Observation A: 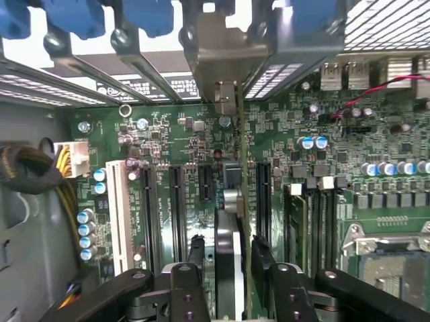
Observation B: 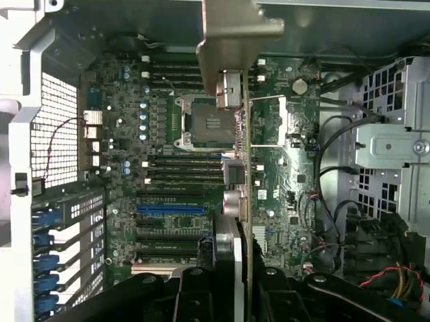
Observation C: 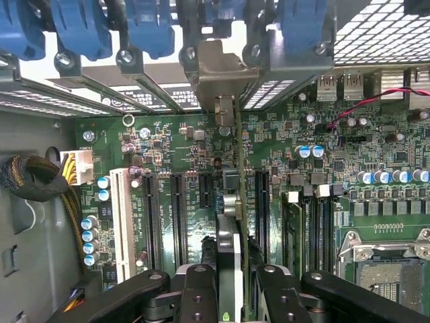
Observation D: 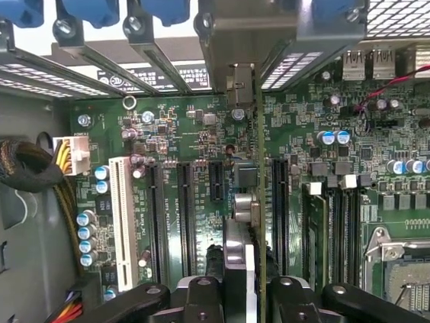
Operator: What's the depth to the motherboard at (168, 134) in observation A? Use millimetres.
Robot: 188 millimetres
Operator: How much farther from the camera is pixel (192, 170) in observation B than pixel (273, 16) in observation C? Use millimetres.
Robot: 295 millimetres
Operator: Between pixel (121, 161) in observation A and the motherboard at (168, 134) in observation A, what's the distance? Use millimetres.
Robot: 37 millimetres
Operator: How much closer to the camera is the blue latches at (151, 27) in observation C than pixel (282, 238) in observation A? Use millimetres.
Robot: 122 millimetres
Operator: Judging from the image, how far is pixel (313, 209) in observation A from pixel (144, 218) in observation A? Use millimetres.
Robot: 123 millimetres
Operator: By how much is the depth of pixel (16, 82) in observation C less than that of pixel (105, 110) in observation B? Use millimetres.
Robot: 281 millimetres
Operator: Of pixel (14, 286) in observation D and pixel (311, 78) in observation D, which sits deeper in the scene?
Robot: pixel (311, 78) in observation D
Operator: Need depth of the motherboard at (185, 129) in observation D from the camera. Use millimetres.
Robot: 196 millimetres
